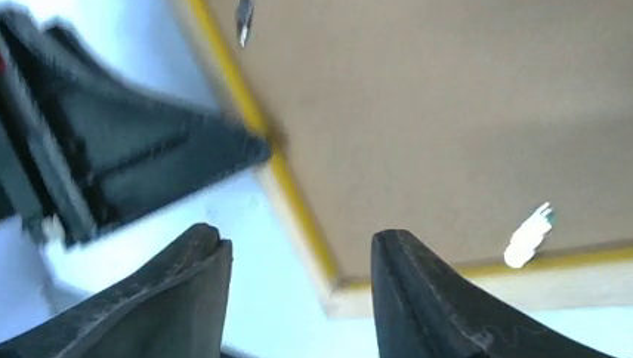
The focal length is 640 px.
Please tell me whether pixel column 150, row 59 or pixel column 346, row 315 is farther from the camera. pixel column 150, row 59
Tell me the distance between the camera and pixel column 261, row 9. I need it in centimeters. Leave out the unit. 26.4
Tell me which of pixel column 555, row 264 and pixel column 127, row 187 is more distant from the lens. pixel column 127, row 187
